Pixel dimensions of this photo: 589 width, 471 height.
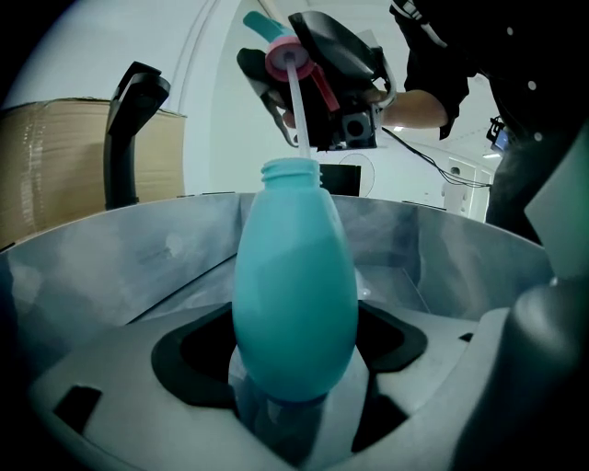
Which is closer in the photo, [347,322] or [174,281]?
[347,322]

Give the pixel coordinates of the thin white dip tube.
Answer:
(295, 100)

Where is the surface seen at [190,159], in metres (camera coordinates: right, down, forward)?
(-0.271, -0.196, 0.281)

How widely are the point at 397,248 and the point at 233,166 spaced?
768mm

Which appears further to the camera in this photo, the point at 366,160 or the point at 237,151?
the point at 366,160

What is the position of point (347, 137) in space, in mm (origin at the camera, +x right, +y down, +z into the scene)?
(59, -110, 132)

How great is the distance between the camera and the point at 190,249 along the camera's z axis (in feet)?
0.623

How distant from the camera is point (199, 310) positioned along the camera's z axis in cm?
6.8

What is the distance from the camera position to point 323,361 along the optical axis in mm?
64

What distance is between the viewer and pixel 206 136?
30.7 cm

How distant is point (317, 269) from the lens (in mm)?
62

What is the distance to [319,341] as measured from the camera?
0.201 feet

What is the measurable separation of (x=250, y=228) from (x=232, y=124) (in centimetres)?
81.1

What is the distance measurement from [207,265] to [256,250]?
218 mm

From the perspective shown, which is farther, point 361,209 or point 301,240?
point 361,209

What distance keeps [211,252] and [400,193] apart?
2.272 meters

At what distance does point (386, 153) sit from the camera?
1.563 m

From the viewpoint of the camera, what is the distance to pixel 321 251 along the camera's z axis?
0.063 metres
